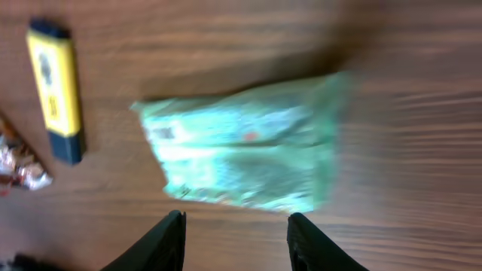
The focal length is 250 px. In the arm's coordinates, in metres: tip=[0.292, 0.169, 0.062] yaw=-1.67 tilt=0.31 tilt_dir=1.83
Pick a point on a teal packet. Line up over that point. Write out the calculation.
Teal packet: pixel (243, 145)
Going straight down, the gripper lands at: (263, 157)
Gap right in the picture ≈ -0.012 m
Gap up in the picture ≈ 0.005 m
Picture right, in the arm's axes = (cos(yaw), sin(yaw)) = (cos(-1.67), sin(-1.67)) = (-0.099, -0.995)
Picture up, in the arm's axes = (-sin(yaw), cos(yaw)) = (0.995, -0.099)
Move = gap right × picture right + gap up × picture up = -0.012 × (-0.099, -0.995) + 0.005 × (0.995, -0.099) = (0.006, 0.011) m
Target = tip + move = (0.292, 0.169) + (0.006, 0.011) = (0.298, 0.180) m
Length of the move = √(0.006² + 0.011²) = 0.013 m
Lined up to begin with (within 0.02 m)? 0.013 < 0.02, so yes
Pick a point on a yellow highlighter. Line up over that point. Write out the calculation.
Yellow highlighter: pixel (50, 48)
Going straight down, the gripper lands at: (263, 157)
Gap right in the picture ≈ -0.147 m
Gap up in the picture ≈ 0.046 m
Picture right, in the arm's axes = (cos(yaw), sin(yaw)) = (cos(-1.67), sin(-1.67)) = (-0.099, -0.995)
Picture up, in the arm's axes = (-sin(yaw), cos(yaw)) = (0.995, -0.099)
Move = gap right × picture right + gap up × picture up = -0.147 × (-0.099, -0.995) + 0.046 × (0.995, -0.099) = (0.060, 0.142) m
Target = tip + move = (0.292, 0.169) + (0.060, 0.142) = (0.352, 0.311) m
Length of the move = √(0.060² + 0.142²) = 0.154 m
Lined up to begin with (within 0.02 m)? 0.154 ≥ 0.02, so no
